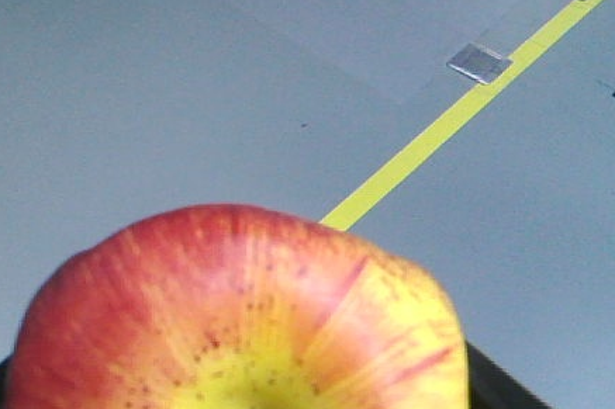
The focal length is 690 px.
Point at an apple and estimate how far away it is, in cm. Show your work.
Position in the image: (237, 391)
Opposite edges: (7, 387), (467, 387)
Apparent span = 467 - 7 = 460 px
True span: about 6.2 cm
Depth = focal length * true span / apparent span = 690 * 6.2 / 460 = 9.3 cm
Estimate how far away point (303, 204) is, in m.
1.494
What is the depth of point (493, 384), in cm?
10.0
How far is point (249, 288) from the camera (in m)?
0.093
